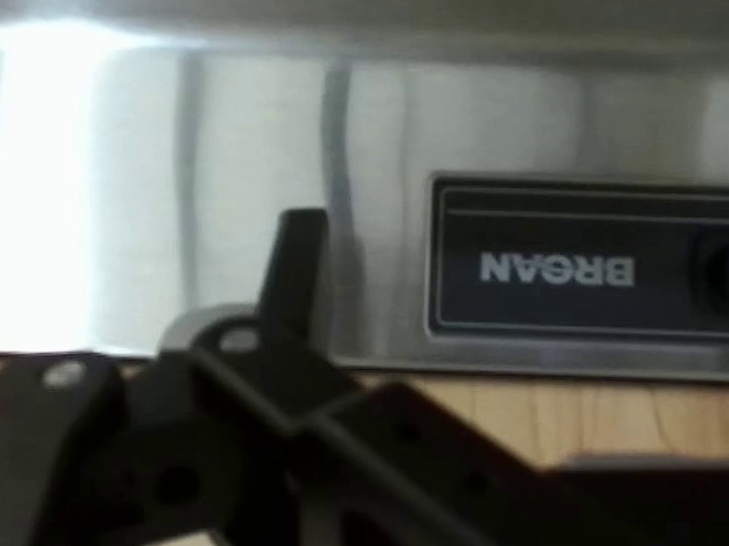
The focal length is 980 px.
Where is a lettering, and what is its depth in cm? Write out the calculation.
Position in the image: (502, 268)
Edges: (479, 266), (633, 272)
Size in the image = sqrt((633 - 479)^2 + (272 - 266)^2) = 154 px
Physical size: about 2.9 cm
Depth = focal length * physical size / size in the image = 980 * 2.9 / 154 = 18.5 cm
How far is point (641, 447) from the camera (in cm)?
18.6
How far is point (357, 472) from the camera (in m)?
0.087
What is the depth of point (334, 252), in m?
0.189
